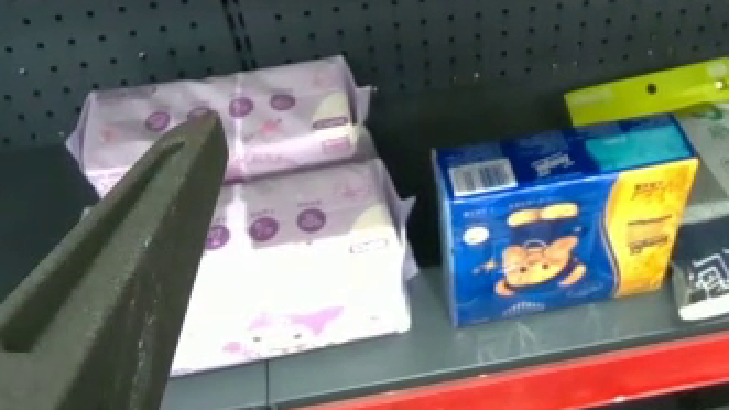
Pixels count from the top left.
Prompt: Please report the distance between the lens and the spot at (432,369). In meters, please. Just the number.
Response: 0.520

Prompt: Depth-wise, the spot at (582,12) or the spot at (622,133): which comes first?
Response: spot at (622,133)

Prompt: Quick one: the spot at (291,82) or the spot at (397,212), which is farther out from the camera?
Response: spot at (291,82)

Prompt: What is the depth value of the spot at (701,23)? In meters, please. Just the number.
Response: 0.679

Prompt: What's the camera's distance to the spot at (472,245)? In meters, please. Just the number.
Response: 0.459

